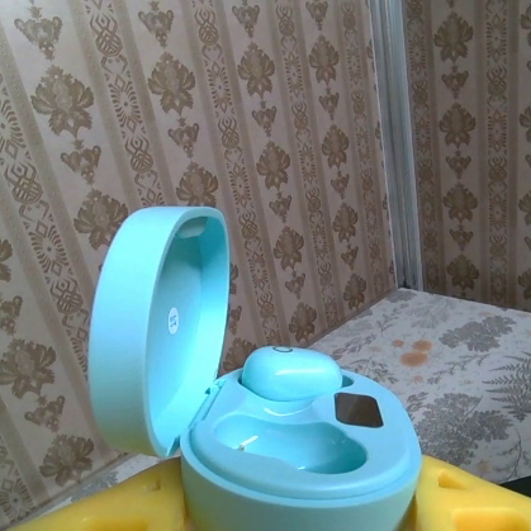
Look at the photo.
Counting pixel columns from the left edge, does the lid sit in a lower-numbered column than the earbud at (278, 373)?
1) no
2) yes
2
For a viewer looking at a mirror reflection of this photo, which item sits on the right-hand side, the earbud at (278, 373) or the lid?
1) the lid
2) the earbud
1
